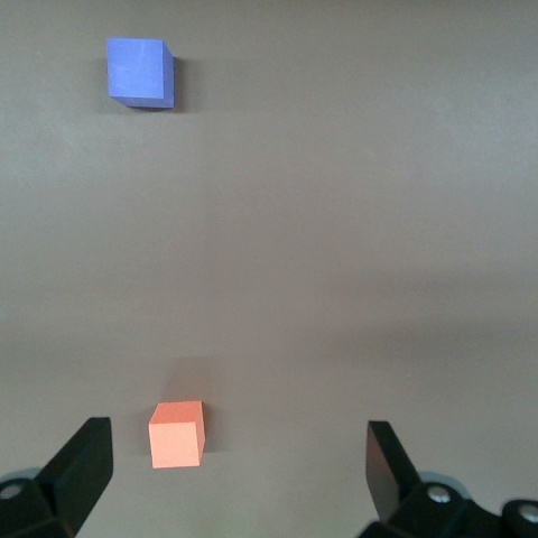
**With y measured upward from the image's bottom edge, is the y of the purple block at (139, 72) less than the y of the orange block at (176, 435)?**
no

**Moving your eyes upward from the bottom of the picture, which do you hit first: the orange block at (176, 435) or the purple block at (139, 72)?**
the orange block

